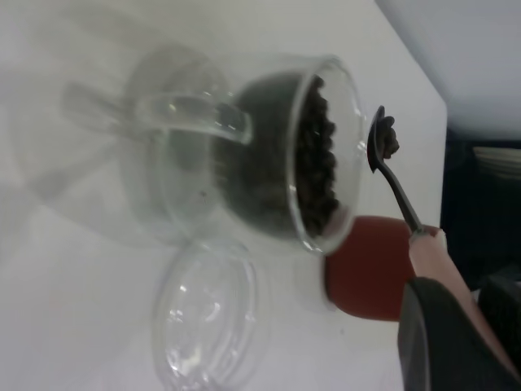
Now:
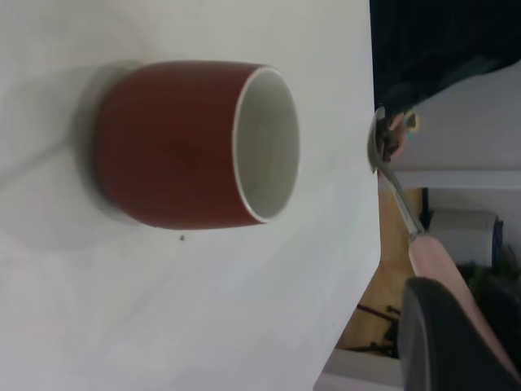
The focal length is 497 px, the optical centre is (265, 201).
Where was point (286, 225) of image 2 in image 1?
[384, 359]
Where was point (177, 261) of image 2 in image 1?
[336, 352]
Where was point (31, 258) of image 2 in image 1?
[293, 313]
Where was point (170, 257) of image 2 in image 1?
[334, 347]
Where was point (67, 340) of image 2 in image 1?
[292, 376]
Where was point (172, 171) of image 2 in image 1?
[389, 278]
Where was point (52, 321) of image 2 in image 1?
[291, 358]
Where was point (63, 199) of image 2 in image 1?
[309, 284]
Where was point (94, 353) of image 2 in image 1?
out of view
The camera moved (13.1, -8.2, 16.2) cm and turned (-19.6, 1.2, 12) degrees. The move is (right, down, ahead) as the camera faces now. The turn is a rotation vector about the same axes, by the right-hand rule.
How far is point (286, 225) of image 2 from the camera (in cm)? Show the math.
In image 1: (384, 359)
Lens distortion: small
Corrected for the turn = (384, 359) rotated by (19.6, -1.2, -12) degrees = (380, 159)
Shift in x = 380 − 286 = 94 px
Pixels from centre = 380 − 265 = 115 px
Depth = (focal length × move right − pixels from centre × move ahead) / shift = (497 × 13.1 − 115 × 16.2) / 94 = (6510.7 − 1863) / 94 = 4647.7 / 94 = 49.4 cm
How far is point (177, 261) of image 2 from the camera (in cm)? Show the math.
In image 1: (336, 352)
Lens distortion: small
Corrected for the turn = (336, 352) rotated by (19.6, -1.2, -12) degrees = (334, 162)
Shift in x = 334 − 177 = 157 px
Pixels from centre = 334 − 265 = 69 px
Depth = (focal length × move right − pixels from centre × move ahead) / shift = (497 × 13.1 − 69 × 16.2) / 157 = (6510.7 − 1117.8) / 157 = 5392.9 / 157 = 34.3 cm
